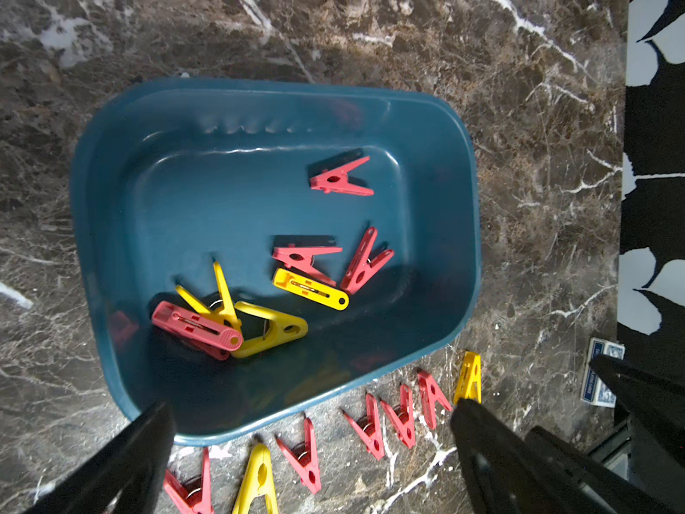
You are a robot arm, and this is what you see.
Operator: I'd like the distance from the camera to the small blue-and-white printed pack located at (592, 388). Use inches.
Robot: 19.1 inches
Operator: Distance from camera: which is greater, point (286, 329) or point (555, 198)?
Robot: point (555, 198)
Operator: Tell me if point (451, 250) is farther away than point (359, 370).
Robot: yes
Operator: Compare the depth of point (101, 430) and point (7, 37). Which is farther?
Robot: point (101, 430)
